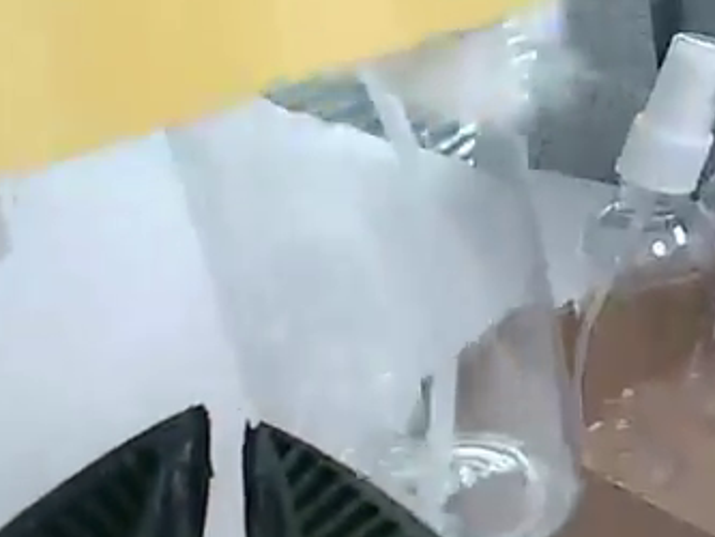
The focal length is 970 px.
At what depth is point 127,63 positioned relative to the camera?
0.07m

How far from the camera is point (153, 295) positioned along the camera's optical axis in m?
0.49

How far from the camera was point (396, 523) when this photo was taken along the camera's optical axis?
0.11m

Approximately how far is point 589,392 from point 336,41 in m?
0.31

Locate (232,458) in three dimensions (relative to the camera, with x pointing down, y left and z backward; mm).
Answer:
(73, 47, -365)

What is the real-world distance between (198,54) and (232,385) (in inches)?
13.87

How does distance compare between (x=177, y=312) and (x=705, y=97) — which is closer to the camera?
(x=705, y=97)

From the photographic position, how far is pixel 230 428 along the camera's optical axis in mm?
383

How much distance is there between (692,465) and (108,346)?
0.26 m

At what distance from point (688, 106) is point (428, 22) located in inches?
8.59

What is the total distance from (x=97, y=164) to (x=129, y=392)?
31.6 cm

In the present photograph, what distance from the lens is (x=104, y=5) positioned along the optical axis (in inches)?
2.69

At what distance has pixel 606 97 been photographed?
53.8 centimetres

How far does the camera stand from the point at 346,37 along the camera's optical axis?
0.252ft

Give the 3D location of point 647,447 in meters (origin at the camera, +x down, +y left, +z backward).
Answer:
(0.063, -0.102, -0.350)

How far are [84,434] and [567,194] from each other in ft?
1.02

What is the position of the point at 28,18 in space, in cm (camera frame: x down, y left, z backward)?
(-1.7, 2.3, -6.7)

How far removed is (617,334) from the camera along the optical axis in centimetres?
36.6

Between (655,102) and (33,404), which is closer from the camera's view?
(655,102)

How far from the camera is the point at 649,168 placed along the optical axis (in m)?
0.29
